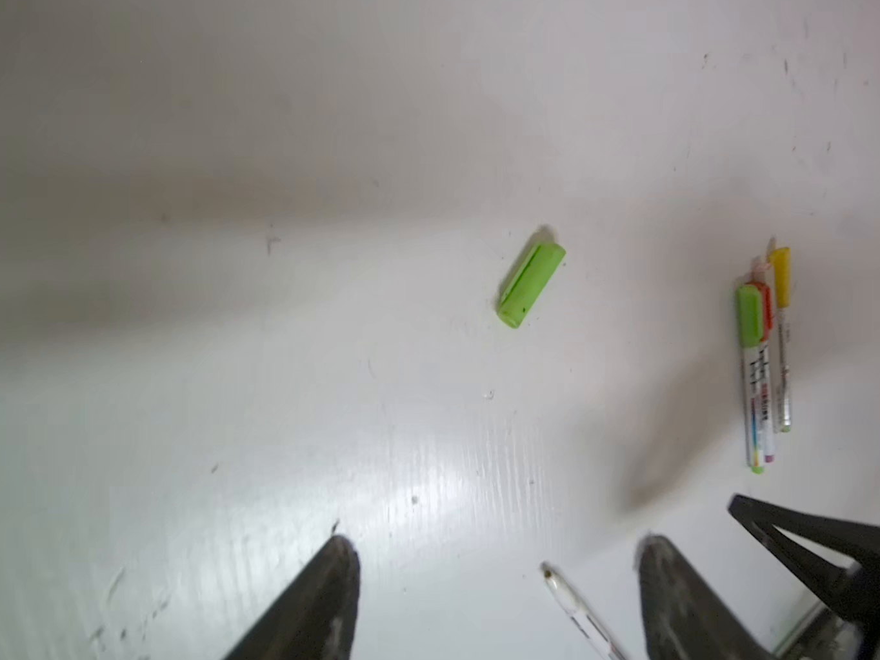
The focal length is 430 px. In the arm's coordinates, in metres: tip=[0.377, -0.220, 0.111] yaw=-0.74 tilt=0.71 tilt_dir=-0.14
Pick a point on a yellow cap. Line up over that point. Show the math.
Yellow cap: pixel (779, 258)
Where the gripper would land: (367, 436)
Offset right in the image ≈ 0.293 m
Offset up in the image ≈ 0.067 m
Image right, in the arm's axes = (cos(yaw), sin(yaw)) = (cos(-0.74), sin(-0.74)) = (0.738, -0.674)
Image up, in the arm's axes = (-sin(yaw), cos(yaw)) = (0.674, 0.738)
Move = offset right · image right + offset up · image up = 0.293 · (0.738, -0.674) + 0.067 · (0.674, 0.738) = (0.261, -0.148) m
New position = tip + move = (0.377, -0.220) + (0.261, -0.148) = (0.638, -0.368) m
Distance to move = √(0.261² + (-0.148)²) = 0.300 m
Lined up before the move (within 0.02 m)? 0.300 ≥ 0.02, so no
